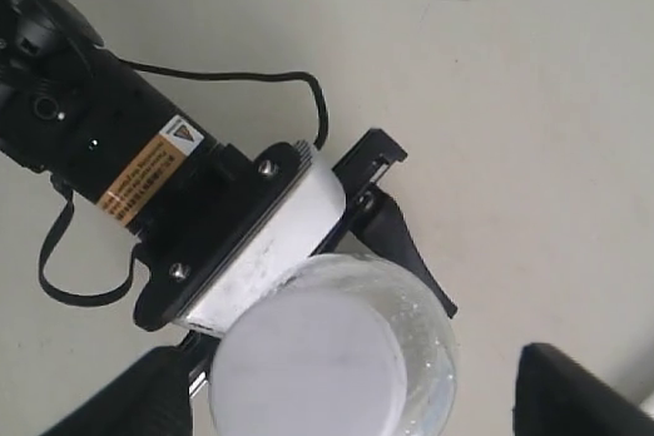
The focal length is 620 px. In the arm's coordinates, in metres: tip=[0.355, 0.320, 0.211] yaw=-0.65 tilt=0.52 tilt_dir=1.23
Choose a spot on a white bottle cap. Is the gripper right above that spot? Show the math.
White bottle cap: pixel (306, 386)
Spot straight below the gripper: (356, 390)
Gap right in the image ~ -0.010 m
Gap up in the image ~ 0.001 m
Image right, in the arm's axes = (cos(yaw), sin(yaw)) = (cos(-0.65), sin(-0.65)) = (0.796, -0.605)
Image up, in the arm's axes = (-sin(yaw), cos(yaw)) = (0.605, 0.796)
Move = gap right * image right + gap up * image up = -0.010 * (0.796, -0.605) + 0.001 * (0.605, 0.796) = (-0.007, 0.007) m
New position = tip + move = (0.355, 0.320) + (-0.007, 0.007) = (0.348, 0.327) m
Length of the move = sqrt((-0.007)**2 + 0.007**2) = 0.010 m
Lined up (within 0.02 m)? 0.010 < 0.02, so yes
